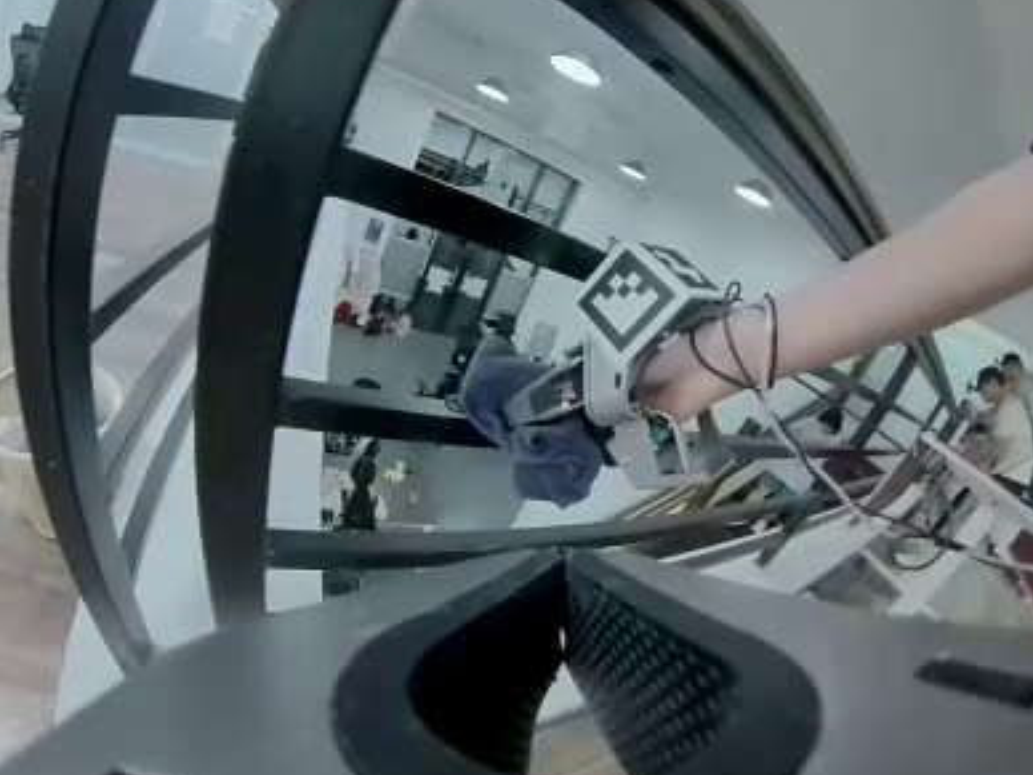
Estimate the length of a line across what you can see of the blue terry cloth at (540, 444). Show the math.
Real span ≈ 15.9 cm
Edge pixels: (475, 353), (579, 498)
Apparent span = √((579 − 475)² + (498 − 353)²) = 178 px
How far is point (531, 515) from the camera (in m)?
3.13
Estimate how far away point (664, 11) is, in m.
0.24
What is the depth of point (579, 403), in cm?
30.3
